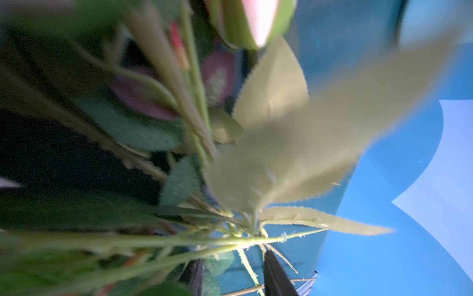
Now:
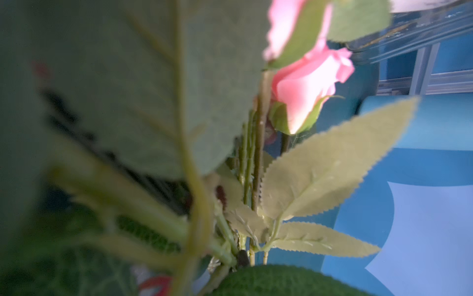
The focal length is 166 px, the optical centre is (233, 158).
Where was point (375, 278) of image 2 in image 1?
[402, 211]
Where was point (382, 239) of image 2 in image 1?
[418, 170]
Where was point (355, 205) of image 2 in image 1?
[389, 136]
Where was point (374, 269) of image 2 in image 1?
[403, 202]
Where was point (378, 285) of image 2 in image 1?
[405, 217]
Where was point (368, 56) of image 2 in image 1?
out of view
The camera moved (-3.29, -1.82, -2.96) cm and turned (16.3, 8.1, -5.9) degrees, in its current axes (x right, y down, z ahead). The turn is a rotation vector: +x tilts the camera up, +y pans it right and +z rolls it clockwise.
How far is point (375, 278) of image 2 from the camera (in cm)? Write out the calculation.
In image 1: (402, 211)
Lens distortion: small, but non-square pixels can throw off triangulation
Depth ≈ 35.9 cm
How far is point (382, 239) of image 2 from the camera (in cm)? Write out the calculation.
In image 1: (418, 170)
Lens distortion: small, but non-square pixels can throw off triangulation
Depth ≈ 37.3 cm
